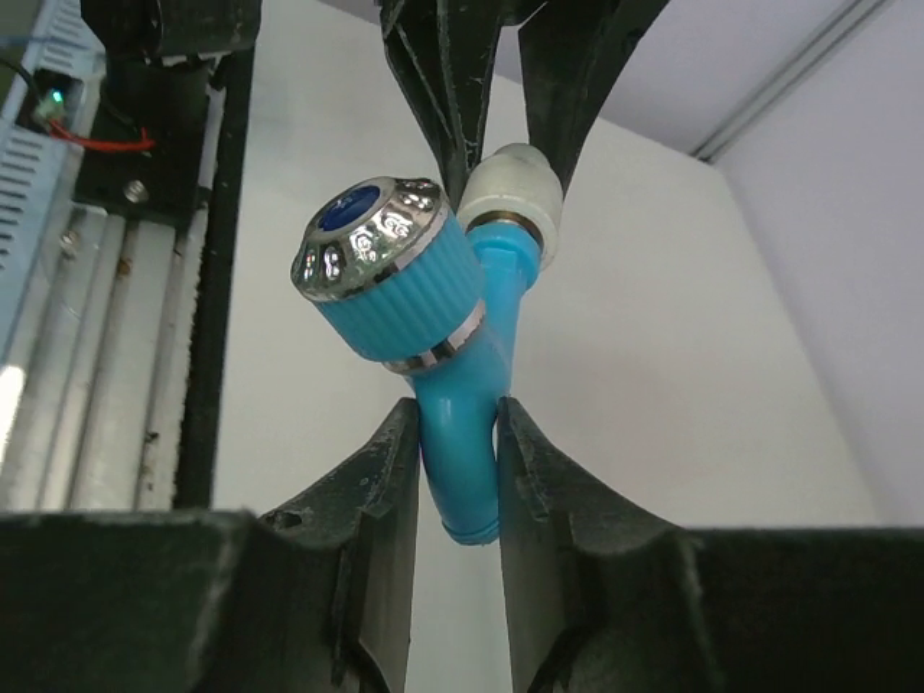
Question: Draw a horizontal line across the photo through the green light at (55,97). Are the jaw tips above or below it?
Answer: below

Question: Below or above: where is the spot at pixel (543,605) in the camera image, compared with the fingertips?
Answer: below

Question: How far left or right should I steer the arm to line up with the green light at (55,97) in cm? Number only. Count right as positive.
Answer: -28.3

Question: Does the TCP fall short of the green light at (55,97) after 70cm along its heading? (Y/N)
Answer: N

